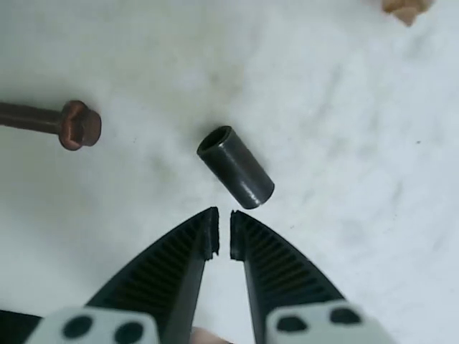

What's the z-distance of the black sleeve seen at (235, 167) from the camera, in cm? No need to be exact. 14 centimetres
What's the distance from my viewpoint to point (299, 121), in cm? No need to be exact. 14 centimetres
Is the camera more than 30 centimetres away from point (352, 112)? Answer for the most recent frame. no
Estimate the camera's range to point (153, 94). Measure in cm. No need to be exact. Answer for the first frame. 13 centimetres
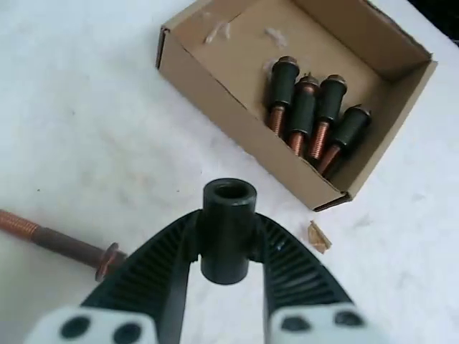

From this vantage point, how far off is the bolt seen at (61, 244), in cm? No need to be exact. 18 centimetres
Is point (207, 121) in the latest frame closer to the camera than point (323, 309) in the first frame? no
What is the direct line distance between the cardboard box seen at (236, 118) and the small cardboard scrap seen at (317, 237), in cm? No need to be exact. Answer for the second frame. 10 centimetres
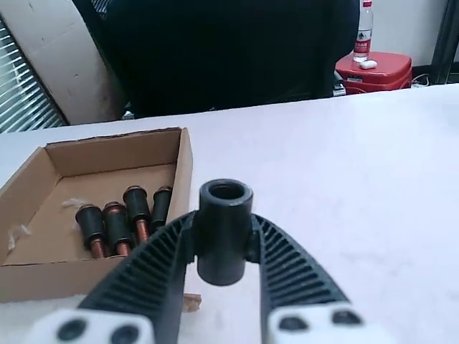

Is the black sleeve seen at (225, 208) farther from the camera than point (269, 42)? no
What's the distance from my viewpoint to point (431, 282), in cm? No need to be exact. 20 centimetres
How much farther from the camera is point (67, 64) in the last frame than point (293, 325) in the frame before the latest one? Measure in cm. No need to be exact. 111 centimetres
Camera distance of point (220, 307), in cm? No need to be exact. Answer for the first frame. 21 centimetres
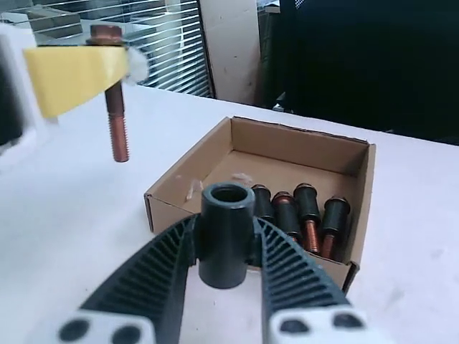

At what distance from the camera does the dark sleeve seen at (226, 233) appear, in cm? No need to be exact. 12 centimetres
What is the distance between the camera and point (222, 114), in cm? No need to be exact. 45 centimetres
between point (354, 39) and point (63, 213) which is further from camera point (354, 39)
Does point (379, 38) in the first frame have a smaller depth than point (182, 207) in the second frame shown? yes
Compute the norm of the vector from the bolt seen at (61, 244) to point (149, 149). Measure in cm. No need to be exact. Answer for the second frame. 8 centimetres
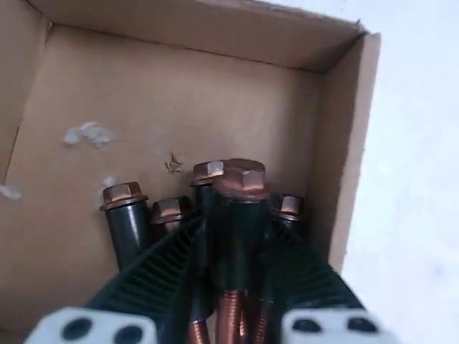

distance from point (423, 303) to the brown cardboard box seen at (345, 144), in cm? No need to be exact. 10 centimetres
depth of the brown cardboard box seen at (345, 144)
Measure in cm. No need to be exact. 11 centimetres
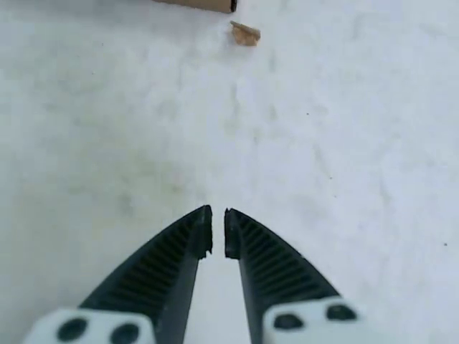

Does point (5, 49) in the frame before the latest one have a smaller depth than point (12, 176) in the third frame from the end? yes
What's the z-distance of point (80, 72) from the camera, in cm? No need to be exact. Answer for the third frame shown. 126 centimetres
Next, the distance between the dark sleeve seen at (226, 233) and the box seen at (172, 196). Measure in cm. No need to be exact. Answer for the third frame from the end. 16 centimetres
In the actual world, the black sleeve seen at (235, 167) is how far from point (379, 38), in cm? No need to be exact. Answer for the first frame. 7 centimetres
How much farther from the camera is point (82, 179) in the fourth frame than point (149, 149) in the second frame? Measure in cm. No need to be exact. 11 centimetres
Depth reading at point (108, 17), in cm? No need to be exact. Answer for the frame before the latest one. 15 centimetres
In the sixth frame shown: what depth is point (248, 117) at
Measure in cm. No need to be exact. 20 centimetres
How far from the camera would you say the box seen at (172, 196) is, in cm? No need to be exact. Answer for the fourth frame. 27 centimetres
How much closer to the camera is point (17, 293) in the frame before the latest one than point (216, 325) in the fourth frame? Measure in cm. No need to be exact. 5 centimetres
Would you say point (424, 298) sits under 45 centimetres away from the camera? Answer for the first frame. yes
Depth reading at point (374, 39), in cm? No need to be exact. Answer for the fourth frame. 57 centimetres
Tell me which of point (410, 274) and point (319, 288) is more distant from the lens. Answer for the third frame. point (410, 274)
